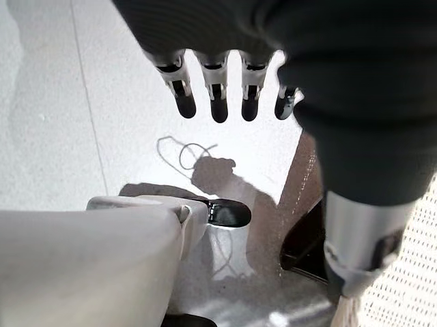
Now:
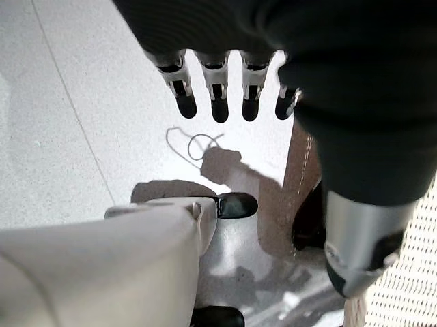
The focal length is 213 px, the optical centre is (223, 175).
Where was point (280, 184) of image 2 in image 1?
[277, 201]
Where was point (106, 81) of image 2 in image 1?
[124, 70]
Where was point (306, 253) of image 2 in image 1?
[292, 275]
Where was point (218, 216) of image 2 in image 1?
[209, 221]
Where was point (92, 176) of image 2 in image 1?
[90, 159]
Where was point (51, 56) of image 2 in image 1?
[74, 36]
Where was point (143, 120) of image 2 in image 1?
[152, 114]
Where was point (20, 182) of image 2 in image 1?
[14, 153]
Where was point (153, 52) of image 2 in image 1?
on the gripper
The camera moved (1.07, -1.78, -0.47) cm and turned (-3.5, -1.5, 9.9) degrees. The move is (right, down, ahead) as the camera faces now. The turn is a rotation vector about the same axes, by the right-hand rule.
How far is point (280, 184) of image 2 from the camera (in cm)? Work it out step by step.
Match in image 1: (277, 201)
Lens distortion: small
Corrected for the turn = (277, 201) rotated by (3.5, 1.5, -9.9) degrees = (285, 178)
Disparity in y = 178 - 184 = -6 px, too small to triangulate
Depth ≈ 56.7 cm
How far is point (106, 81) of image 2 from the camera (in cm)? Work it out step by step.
Match in image 1: (124, 70)
Lens distortion: small
Corrected for the turn = (124, 70) rotated by (3.5, 1.5, -9.9) degrees = (110, 74)
Disparity in y = 74 - 81 = -7 px, too small to triangulate
Depth ≈ 55.1 cm
